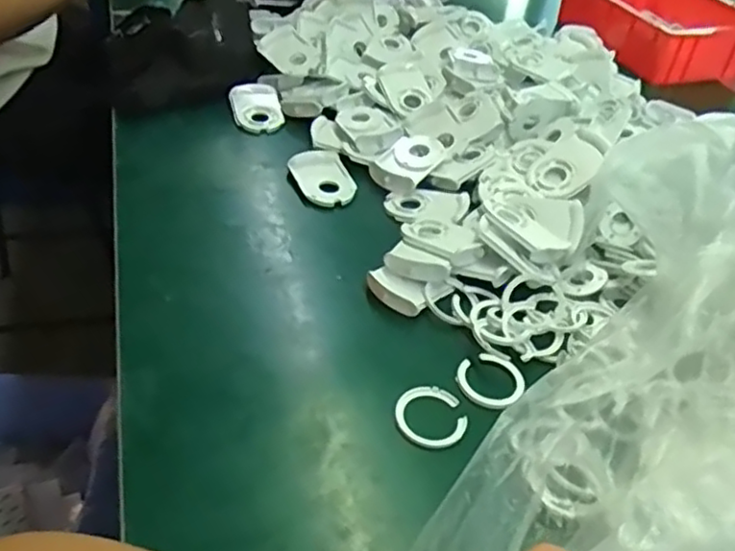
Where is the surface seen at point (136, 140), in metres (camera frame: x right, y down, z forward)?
(-0.263, -0.154, 0.758)

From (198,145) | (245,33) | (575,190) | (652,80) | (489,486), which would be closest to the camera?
(489,486)

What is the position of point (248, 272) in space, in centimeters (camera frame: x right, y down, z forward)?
(-10.6, -0.3, 59.0)

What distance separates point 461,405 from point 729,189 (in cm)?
30.8

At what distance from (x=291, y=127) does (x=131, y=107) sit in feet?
0.708

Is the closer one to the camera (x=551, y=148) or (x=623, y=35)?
(x=551, y=148)

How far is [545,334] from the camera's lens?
1.828ft

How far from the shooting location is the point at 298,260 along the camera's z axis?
2.022 ft

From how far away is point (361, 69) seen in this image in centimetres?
86.8

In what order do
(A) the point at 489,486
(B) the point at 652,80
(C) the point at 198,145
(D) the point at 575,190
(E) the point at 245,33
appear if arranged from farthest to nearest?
(B) the point at 652,80
(E) the point at 245,33
(C) the point at 198,145
(D) the point at 575,190
(A) the point at 489,486

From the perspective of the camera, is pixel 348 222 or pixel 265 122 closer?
pixel 348 222

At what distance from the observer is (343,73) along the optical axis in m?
0.887

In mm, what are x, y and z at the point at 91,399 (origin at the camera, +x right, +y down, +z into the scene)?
(-513, 232, 1235)

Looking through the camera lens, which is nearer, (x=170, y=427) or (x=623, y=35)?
(x=170, y=427)

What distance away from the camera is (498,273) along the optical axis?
0.586m

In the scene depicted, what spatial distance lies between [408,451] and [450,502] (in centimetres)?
7.2

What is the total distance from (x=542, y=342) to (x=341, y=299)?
174 mm

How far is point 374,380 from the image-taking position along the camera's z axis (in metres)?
0.508

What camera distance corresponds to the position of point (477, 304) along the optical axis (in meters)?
0.576

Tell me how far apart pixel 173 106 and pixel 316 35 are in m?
0.220

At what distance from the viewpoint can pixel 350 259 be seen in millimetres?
621

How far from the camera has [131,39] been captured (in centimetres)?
91.4

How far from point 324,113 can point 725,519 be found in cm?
59.4
